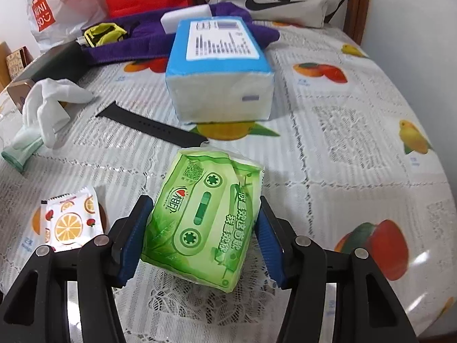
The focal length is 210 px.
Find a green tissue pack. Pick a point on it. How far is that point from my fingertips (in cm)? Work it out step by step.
Where the fingertips would meet: at (204, 203), depth ≈ 12.9 cm
Green tissue pack: at (205, 221), depth ≈ 9.5 cm
Ahead = object depth - fingertip depth = 9.5 - 12.9 = -3.4 cm
Right of the fingertips ≈ 0.0 cm
Down from the fingertips ≈ -0.1 cm
Total distance = √(ahead² + right² + down²) = √((-3.4)² + 0.0² + (-0.1)²) = 3.4 cm
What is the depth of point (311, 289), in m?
0.049
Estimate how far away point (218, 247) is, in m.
0.088
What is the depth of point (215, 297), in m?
0.100
